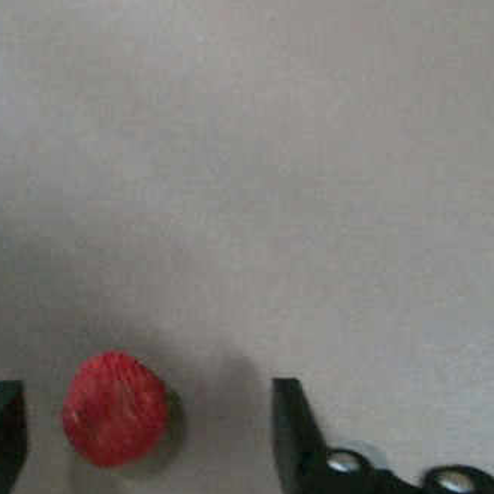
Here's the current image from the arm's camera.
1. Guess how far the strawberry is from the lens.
About 6.5 inches
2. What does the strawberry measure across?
About 1.2 inches
